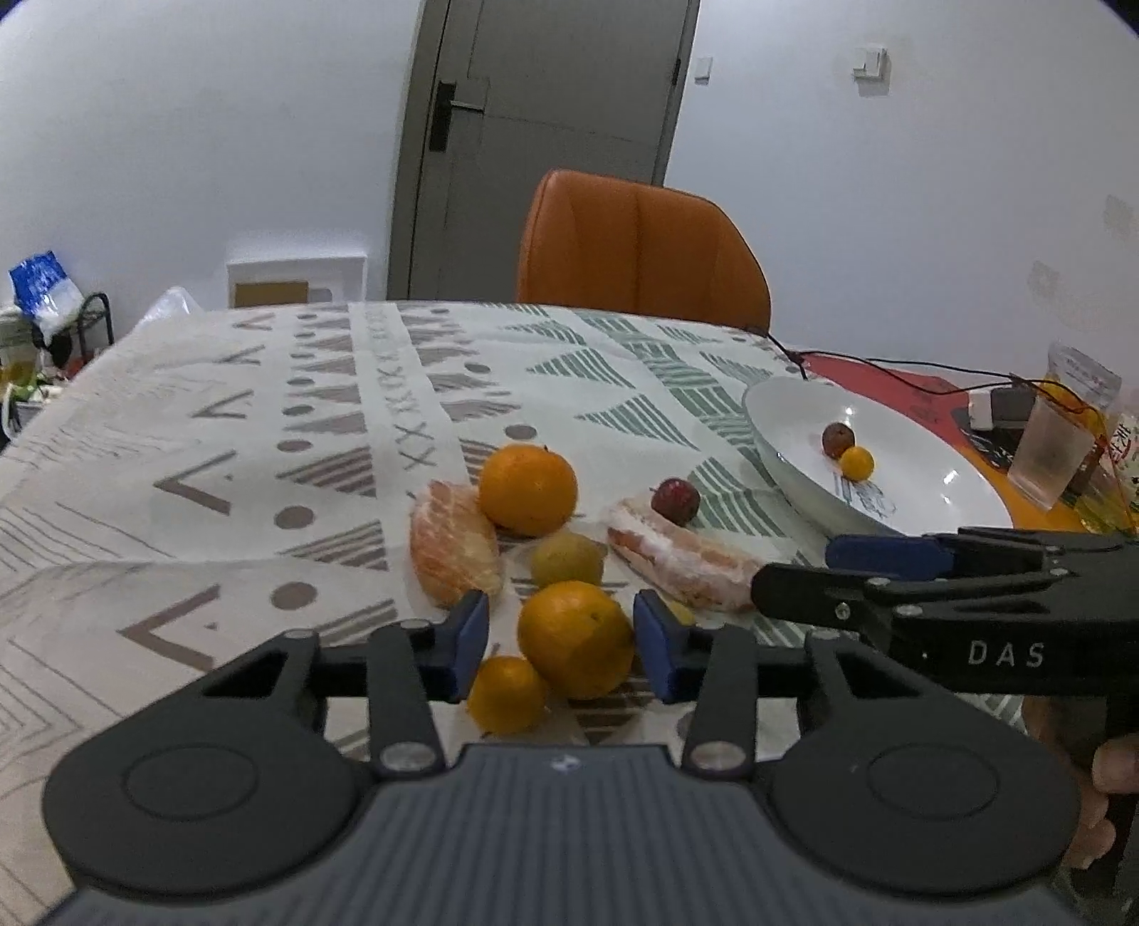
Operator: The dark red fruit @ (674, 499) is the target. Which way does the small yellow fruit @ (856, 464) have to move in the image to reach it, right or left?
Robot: left
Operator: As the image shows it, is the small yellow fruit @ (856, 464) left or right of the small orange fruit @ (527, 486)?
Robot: right
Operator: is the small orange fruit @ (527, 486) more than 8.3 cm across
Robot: no
